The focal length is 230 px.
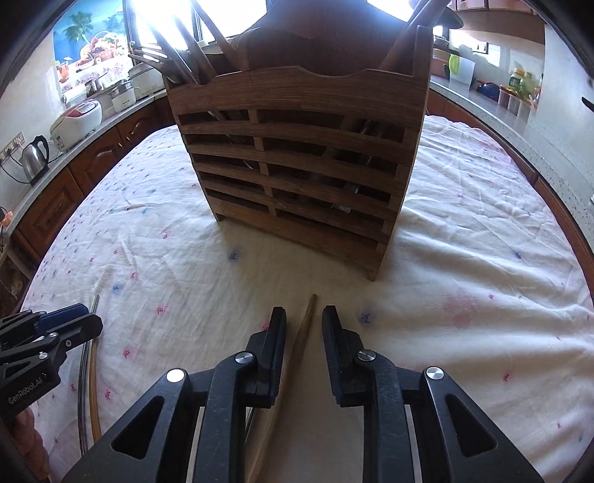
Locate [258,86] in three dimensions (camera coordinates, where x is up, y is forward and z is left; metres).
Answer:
(0.073, 0.078, 0.019)

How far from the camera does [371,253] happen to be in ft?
0.408

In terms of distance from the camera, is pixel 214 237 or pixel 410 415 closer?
pixel 410 415

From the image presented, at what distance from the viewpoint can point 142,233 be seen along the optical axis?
18.2cm

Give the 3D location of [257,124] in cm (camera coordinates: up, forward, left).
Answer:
(6.2, 9.5, 2.1)

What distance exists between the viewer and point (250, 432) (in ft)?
0.281

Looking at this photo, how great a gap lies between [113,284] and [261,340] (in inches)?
6.10

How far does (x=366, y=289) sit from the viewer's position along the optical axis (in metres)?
0.135

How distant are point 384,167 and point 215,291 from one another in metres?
0.121

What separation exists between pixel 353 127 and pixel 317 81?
23 mm

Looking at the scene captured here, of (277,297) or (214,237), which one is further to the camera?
(214,237)

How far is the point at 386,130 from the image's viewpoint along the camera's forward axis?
2.82 inches

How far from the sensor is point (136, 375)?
0.102 meters

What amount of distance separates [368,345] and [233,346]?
0.074 meters

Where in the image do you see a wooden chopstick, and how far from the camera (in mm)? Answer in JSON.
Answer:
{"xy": [303, 334], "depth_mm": 119}

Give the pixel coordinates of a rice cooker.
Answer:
[76,119]

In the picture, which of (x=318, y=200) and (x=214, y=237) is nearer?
(x=318, y=200)

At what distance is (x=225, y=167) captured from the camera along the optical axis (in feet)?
0.430

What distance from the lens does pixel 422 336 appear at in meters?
0.112
